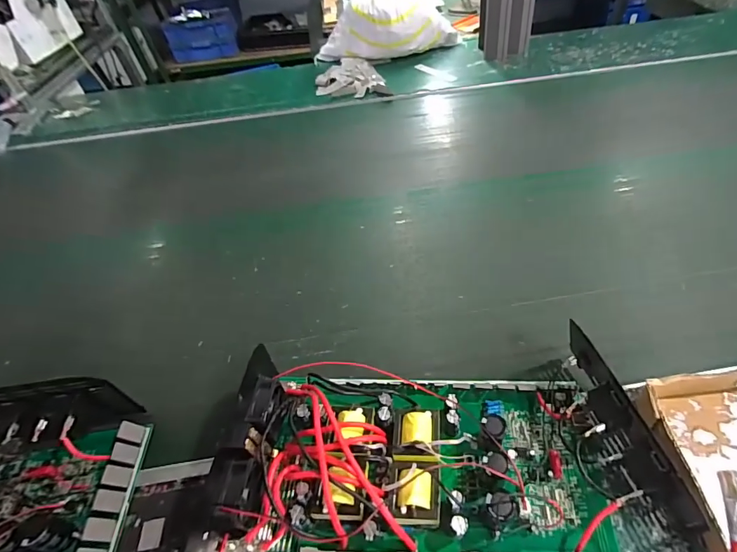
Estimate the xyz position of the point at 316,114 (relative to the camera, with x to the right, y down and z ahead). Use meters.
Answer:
(-0.122, -0.407, 1.025)

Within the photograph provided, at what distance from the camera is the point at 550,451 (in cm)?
39.3

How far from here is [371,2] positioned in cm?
104.4

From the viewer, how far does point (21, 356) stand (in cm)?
63.4

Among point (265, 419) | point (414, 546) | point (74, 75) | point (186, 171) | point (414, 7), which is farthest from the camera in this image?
point (74, 75)

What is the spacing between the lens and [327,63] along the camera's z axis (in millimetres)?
1170

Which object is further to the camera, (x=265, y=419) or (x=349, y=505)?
(x=265, y=419)

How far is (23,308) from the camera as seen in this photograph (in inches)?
24.99

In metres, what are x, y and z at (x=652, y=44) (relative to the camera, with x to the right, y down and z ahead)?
(0.782, -0.635, 1.015)

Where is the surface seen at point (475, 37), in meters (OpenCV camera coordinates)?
(0.326, -0.717, 1.169)

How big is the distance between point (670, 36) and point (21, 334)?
1572 mm

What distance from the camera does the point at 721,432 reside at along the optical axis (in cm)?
38.3

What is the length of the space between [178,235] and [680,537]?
0.98m

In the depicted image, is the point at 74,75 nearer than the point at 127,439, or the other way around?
the point at 127,439

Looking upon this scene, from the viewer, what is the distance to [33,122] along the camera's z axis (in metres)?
1.16

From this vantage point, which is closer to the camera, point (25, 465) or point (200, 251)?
point (25, 465)

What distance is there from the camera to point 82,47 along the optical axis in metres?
1.53

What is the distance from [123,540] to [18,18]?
5.573 feet

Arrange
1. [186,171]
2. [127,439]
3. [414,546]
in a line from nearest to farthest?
1. [414,546]
2. [127,439]
3. [186,171]

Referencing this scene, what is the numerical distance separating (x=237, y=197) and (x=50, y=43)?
1.07 metres

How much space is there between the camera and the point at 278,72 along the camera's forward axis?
3.782ft
